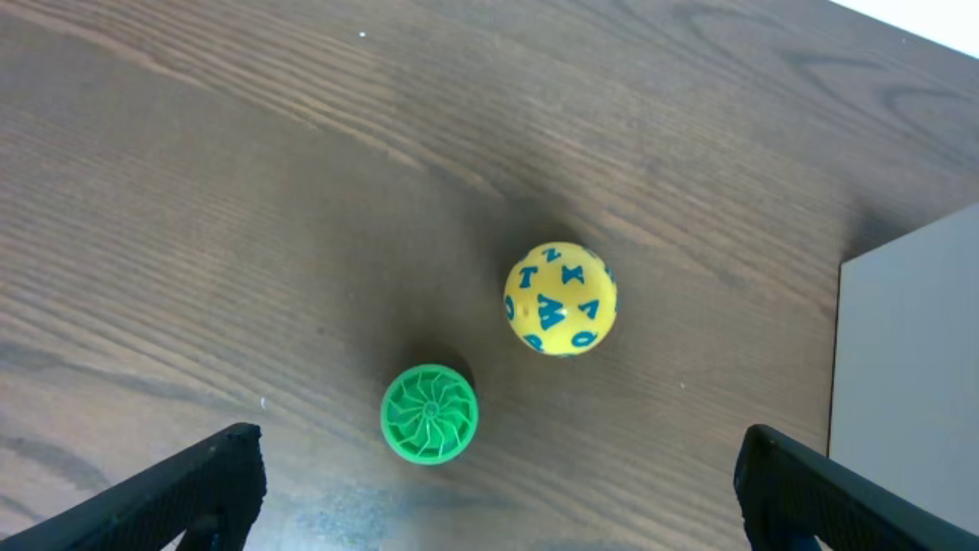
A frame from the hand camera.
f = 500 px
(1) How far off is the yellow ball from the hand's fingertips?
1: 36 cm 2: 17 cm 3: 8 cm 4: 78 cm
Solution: 2: 17 cm
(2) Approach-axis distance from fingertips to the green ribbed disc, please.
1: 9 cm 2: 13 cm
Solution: 2: 13 cm
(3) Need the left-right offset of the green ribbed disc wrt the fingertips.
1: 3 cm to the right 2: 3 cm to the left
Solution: 2: 3 cm to the left
